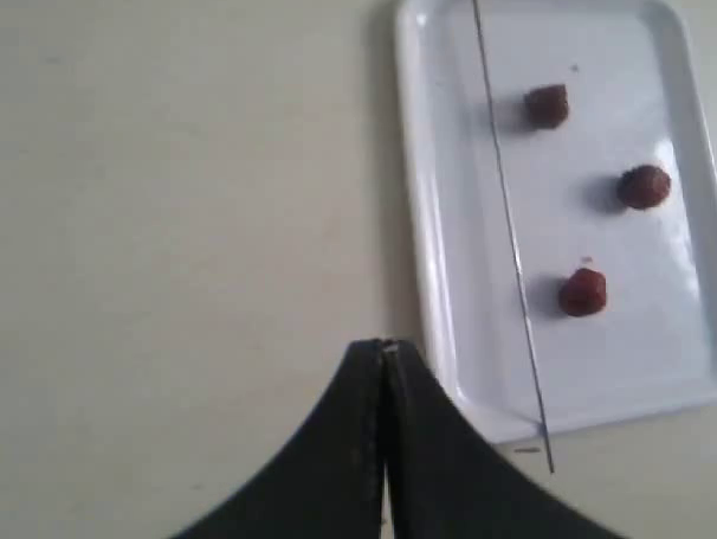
Input: What's the image-vertical offset of the thin metal skewer from the gripper's line in the wrist camera?
Output: up: 6.8 cm
Input: Please report the distance between the fingertips and the white tray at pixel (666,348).
Output: around 26.9 cm
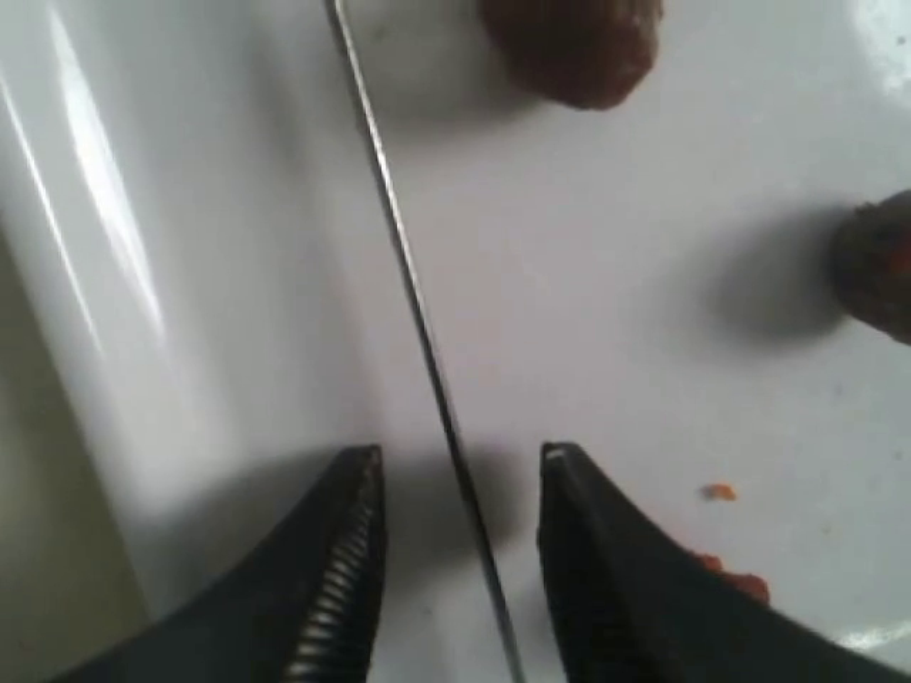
Input: Please report the distance between the fingertips and the thin metal skewer.
Output: around 0.5 cm
